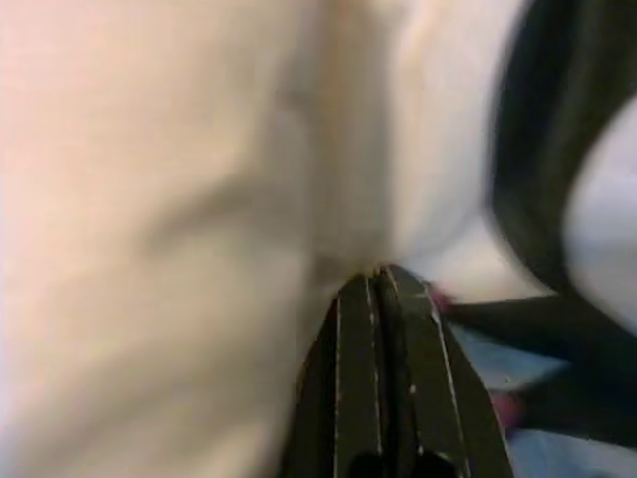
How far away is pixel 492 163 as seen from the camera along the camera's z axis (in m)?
0.100

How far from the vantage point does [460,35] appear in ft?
0.319

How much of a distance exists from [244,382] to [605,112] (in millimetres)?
75

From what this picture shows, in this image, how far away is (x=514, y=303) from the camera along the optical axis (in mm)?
107

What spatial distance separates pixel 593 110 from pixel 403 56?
0.116 ft

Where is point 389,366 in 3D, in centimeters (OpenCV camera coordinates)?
(1.0, 1.8, 7.6)

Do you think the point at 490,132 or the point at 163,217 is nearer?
the point at 163,217

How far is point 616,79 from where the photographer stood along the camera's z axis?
8.9cm

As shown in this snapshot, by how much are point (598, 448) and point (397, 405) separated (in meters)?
0.068

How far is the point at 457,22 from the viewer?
9.7cm

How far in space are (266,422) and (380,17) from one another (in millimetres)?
74

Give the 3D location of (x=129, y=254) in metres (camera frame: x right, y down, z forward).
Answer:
(-0.024, 0.002, 0.068)

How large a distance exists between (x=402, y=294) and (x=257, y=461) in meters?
0.033

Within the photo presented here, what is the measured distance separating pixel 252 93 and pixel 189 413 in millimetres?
47

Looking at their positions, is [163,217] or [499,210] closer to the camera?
[163,217]

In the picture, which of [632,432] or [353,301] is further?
[632,432]

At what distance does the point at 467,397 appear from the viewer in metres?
0.069

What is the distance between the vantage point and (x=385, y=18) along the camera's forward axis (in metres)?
0.099

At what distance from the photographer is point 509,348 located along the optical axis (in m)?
0.113

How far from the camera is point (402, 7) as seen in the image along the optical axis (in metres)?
0.099

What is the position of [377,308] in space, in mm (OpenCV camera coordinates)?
(10, 11, 86)
